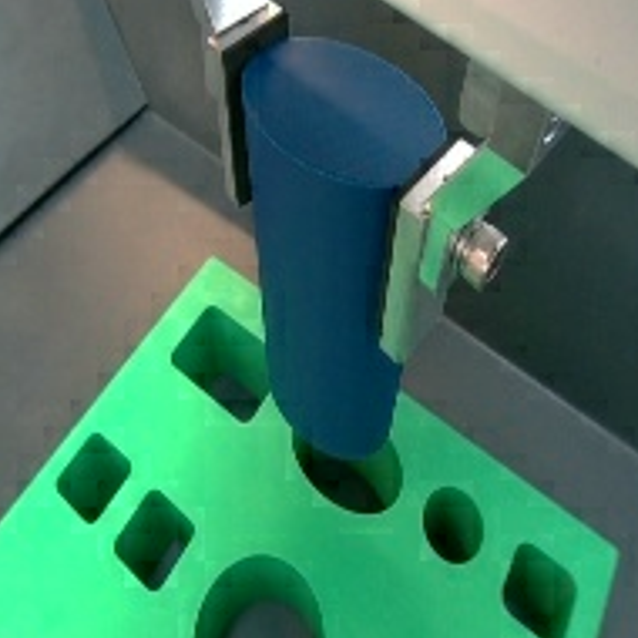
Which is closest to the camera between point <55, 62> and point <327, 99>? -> point <327, 99>
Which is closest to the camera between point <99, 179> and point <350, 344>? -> point <350, 344>
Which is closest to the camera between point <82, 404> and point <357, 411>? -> point <357, 411>
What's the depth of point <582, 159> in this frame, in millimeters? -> about 255 mm
